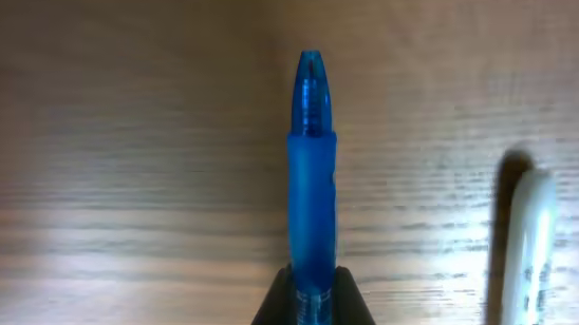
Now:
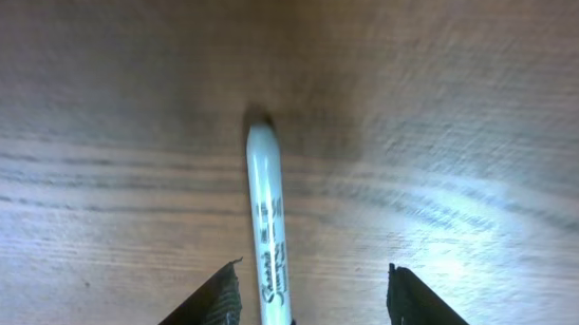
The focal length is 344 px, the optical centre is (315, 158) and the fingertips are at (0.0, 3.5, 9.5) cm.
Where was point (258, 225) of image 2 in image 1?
[521, 291]
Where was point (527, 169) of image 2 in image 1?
out of view
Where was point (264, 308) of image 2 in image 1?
out of view
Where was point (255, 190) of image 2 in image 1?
[528, 254]
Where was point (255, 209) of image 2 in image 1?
[522, 274]
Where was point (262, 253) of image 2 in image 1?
out of view
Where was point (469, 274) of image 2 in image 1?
out of view
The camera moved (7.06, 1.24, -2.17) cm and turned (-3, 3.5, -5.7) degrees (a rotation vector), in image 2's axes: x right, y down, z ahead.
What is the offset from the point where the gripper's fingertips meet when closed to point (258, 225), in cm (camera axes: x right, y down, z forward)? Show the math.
In image 1: (521, 291)
Lens distortion: small
Corrected for the turn = (521, 291) rotated by (3, -3.5, 5.7) degrees = (477, 284)
Disparity in x = 477 - 258 = 219 px
Pixels from centre = 477 - 315 = 162 px
Depth = (focal length × move right - pixels from centre × move ahead) / disparity = (344 × 7.06 - 162 × (-2.17)) / 219 = (2428.64 - (-351.54)) / 219 = 2780.18 / 219 = 12.7 cm
Right of the camera = (x - centre x) × depth / focal length = (258 - 315) × 12.7 / 344 = -2.1 cm
Down from the camera = (y - centre y) × depth / focal length = (225 - 158) × 12.7 / 344 = 2.5 cm
Offset = (right, down, depth) - fingertips = (-2.1, 2.5, 12.7) - (0.0, 3.5, 9.5) = (-2.1, -1.0, 3.2) cm
Would the fingertips close on that exact spot? no
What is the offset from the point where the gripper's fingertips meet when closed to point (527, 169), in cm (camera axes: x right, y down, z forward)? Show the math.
In image 1: out of view, so can't triangulate
Estimated depth ≈ 12.0 cm
Right of the camera = (x - centre x) × depth / focal length = (527 - 315) × 12.0 / 344 = 7.4 cm
Down from the camera = (y - centre y) × depth / focal length = (169 - 158) × 12.0 / 344 = 0.4 cm
Offset = (right, down, depth) - fingertips = (7.4, 0.4, 12.0) - (0.0, 3.5, 9.5) = (7.4, -3.1, 2.5) cm
Would the fingertips close on that exact spot? no
